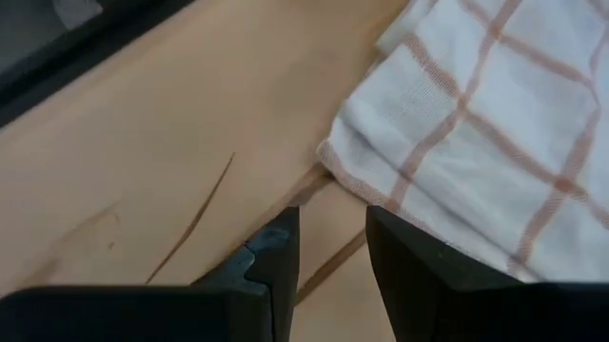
distance, fingertips to the white towel seen at column 466, row 143:
9.3 centimeters
